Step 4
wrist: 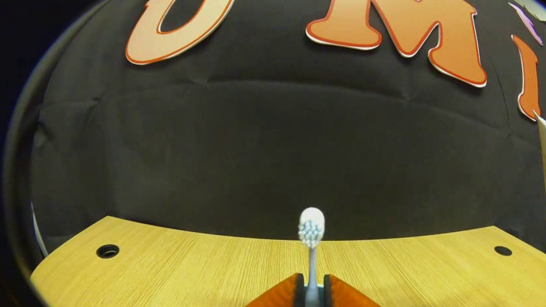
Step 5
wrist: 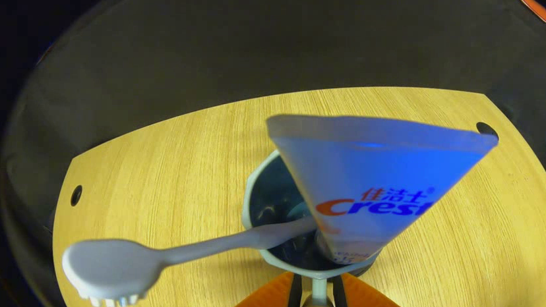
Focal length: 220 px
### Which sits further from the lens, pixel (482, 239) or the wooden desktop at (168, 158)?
The wooden desktop at (168, 158)

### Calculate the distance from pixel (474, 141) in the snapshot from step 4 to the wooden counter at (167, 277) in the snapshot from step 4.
65.8cm

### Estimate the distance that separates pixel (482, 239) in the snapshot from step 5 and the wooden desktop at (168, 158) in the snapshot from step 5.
48.5cm

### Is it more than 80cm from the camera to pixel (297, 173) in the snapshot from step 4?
Nope

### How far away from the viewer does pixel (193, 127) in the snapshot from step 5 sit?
36.5cm

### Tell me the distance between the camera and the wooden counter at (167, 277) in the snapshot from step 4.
24.9cm

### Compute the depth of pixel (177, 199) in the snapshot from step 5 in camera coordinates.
26.9cm

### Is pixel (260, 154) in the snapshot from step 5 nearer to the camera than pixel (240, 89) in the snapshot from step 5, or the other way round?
Pixel (260, 154) in the snapshot from step 5

